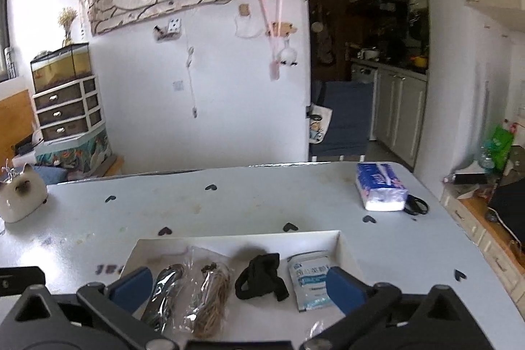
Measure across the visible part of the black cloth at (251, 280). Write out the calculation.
True size ≈ 6.0 cm
Opposite edges: (235, 283), (278, 277)
Size in pixels = √((278 − 235)² + (283 − 277)²) = 43 px
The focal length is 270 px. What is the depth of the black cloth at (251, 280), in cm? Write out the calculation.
Distance = focal length × true size / size in pixels = 270 × 6.0 / 43 = 37.7 cm
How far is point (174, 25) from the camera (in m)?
1.097
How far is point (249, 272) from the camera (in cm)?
36.4
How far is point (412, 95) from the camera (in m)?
1.759
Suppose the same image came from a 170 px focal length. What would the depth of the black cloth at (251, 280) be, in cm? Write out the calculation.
Distance = focal length × true size / size in pixels = 170 × 6.0 / 43 = 23.7 cm
